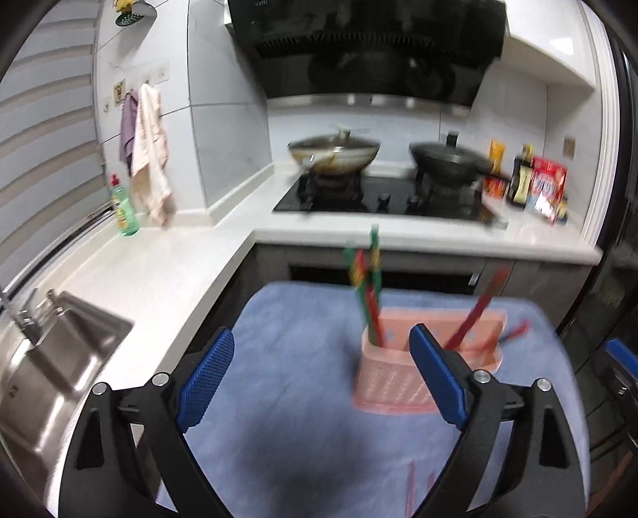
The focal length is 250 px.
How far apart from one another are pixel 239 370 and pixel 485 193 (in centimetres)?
113.8

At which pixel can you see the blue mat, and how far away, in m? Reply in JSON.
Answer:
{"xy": [287, 343], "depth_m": 0.404}

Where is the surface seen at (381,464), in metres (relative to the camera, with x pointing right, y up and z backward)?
(0.079, -0.266, -0.226)

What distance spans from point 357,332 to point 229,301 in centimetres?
30.1

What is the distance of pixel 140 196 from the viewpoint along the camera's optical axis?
586mm

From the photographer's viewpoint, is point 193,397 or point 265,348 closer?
point 193,397

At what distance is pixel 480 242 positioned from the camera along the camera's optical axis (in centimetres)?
56.5

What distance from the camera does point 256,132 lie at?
0.907m

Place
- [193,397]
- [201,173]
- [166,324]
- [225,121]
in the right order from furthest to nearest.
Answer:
[225,121], [201,173], [166,324], [193,397]

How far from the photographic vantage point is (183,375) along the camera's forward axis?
0.238ft

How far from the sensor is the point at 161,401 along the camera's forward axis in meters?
0.057

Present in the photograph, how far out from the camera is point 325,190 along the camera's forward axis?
2.730ft

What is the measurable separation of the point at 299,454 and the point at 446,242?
57.6 centimetres

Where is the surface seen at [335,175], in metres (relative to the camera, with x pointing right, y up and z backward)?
(0.055, 0.300, -0.848)

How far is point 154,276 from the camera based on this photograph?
477 mm

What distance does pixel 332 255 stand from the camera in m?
0.667

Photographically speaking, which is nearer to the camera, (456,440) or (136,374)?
(456,440)

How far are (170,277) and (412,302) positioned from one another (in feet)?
1.734
